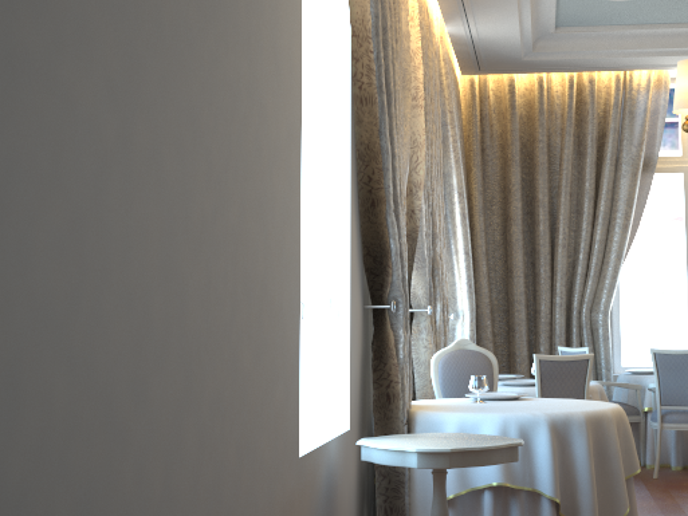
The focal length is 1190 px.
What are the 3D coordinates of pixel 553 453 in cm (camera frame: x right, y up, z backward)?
(117, -109, -671)

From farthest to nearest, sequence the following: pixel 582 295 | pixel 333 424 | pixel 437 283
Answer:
pixel 582 295 > pixel 437 283 > pixel 333 424

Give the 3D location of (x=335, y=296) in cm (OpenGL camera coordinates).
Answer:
(-4, -21, -665)

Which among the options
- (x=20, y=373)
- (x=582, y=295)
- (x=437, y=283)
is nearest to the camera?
(x=20, y=373)

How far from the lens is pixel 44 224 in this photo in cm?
260

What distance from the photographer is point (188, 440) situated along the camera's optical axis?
3642 millimetres

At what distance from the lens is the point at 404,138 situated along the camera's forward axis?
8.12 m

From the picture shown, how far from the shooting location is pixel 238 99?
422 centimetres

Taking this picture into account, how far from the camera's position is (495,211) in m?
13.1

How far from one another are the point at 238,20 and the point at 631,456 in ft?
13.6

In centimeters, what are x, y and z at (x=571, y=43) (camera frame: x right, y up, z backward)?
(235, 221, -1205)

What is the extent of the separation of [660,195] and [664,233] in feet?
2.11

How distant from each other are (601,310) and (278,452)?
8193mm

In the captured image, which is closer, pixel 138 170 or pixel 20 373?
pixel 20 373

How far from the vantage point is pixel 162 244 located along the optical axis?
11.1 feet

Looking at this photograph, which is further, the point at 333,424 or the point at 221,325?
the point at 333,424

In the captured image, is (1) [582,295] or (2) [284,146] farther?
(1) [582,295]

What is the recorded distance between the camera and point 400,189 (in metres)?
7.26

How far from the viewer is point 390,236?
22.9 feet

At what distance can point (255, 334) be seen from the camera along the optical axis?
4471mm

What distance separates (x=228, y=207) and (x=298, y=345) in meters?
1.29

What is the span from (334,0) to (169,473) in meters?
3.91

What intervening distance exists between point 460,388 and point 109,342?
5.74m
